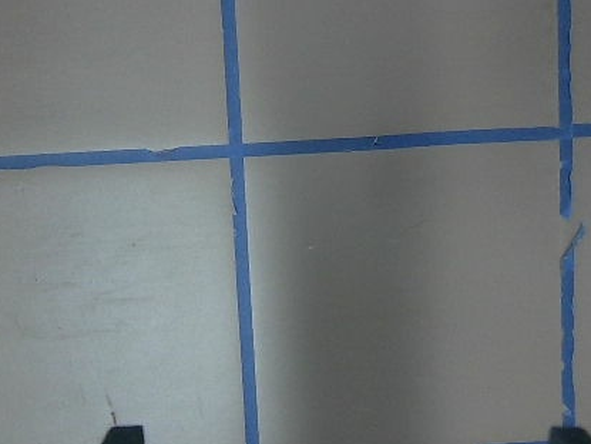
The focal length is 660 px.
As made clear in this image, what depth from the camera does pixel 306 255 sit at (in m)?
0.487

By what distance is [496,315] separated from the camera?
1.627ft

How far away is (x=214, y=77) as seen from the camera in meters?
0.471

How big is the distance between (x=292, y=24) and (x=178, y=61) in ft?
0.280

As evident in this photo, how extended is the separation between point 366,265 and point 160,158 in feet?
0.558

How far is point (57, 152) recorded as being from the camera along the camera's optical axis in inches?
18.66

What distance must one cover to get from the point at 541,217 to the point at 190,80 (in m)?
0.275

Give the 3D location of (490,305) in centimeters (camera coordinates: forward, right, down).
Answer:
(49.5, 14.5, 6.2)

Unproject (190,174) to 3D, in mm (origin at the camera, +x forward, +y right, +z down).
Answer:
(478, -77, -35)

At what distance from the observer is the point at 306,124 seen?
0.476 metres

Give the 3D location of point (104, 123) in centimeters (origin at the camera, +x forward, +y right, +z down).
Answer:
(47.2, -13.7, -7.1)

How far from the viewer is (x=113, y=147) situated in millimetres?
475

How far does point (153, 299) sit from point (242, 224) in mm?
87

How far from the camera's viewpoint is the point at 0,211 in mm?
478

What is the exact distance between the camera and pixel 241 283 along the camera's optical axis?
48.9cm

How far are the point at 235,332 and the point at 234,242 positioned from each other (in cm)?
6.7

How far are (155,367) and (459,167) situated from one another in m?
0.269

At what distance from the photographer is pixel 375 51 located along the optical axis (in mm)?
471
